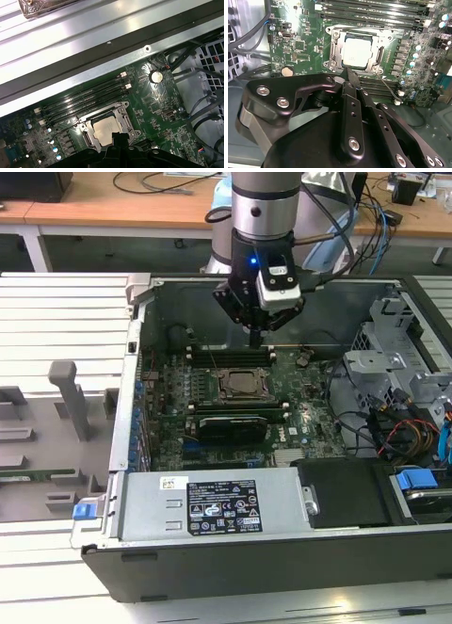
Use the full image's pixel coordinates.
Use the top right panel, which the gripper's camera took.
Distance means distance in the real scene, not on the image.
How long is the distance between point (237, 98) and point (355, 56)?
0.695 feet

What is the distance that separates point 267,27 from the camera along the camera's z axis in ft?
0.707

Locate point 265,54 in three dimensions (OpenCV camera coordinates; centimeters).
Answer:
(-13.7, -5.2, 25.3)

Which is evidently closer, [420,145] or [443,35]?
[420,145]

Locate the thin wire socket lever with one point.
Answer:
[390,89]

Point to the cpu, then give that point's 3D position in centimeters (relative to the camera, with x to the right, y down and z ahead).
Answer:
[357,52], at (2.8, -4.8, 21.9)

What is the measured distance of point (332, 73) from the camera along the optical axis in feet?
0.808

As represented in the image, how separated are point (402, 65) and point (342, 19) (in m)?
0.124

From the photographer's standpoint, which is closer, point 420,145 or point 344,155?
point 344,155

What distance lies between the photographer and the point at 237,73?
250 millimetres

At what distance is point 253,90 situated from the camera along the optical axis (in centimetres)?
6.7

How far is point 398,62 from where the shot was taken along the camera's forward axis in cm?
22.4

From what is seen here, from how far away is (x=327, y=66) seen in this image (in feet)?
0.791

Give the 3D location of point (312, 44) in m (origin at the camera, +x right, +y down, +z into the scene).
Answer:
(-0.044, -0.063, 0.225)

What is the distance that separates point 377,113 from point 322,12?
164 mm

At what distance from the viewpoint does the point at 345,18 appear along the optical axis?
0.203m

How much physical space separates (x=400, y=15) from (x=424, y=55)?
0.254ft

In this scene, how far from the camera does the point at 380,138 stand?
2.97 inches

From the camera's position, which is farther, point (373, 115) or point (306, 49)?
point (306, 49)
